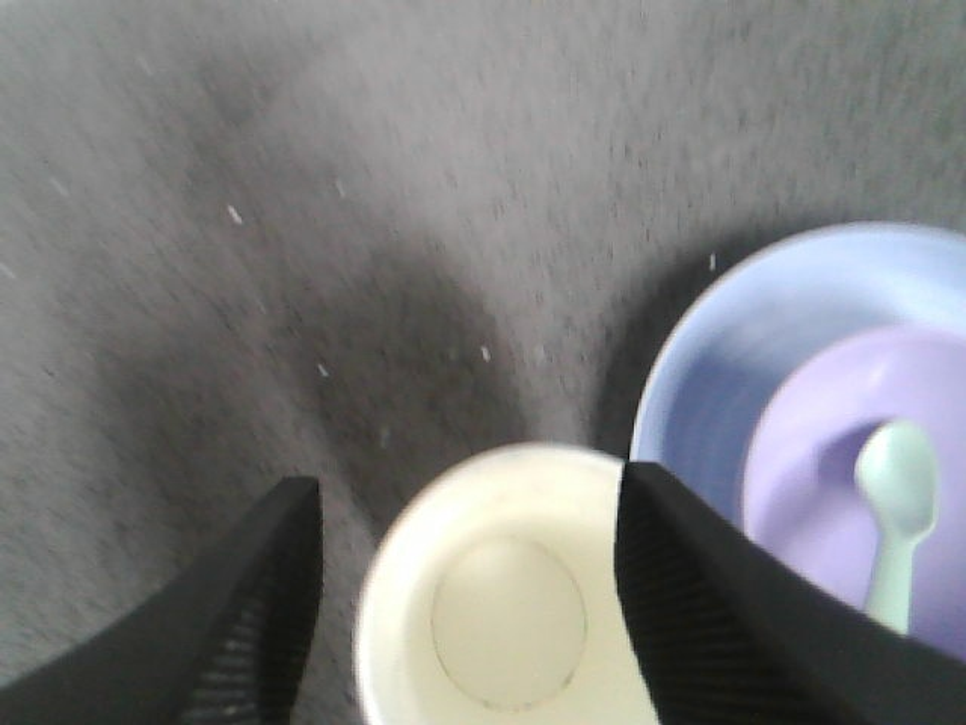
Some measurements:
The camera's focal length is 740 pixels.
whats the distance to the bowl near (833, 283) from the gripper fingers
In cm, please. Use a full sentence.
The distance separating the bowl near (833, 283) from the fingertips is 24 centimeters.
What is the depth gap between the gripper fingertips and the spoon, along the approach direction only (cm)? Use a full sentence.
The approach-axis offset between the TCP and the spoon is 14 centimeters.
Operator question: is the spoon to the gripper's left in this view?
No
